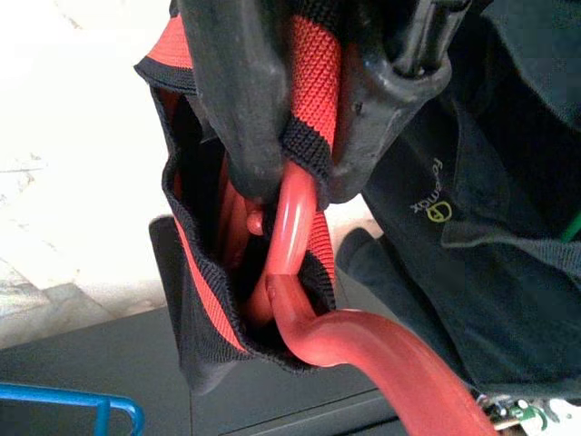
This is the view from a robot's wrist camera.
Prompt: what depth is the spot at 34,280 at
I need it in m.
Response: 1.027

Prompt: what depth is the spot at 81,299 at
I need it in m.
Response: 1.117

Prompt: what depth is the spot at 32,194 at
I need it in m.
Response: 0.858

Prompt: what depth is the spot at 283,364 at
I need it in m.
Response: 0.070

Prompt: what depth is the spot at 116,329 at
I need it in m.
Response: 0.846

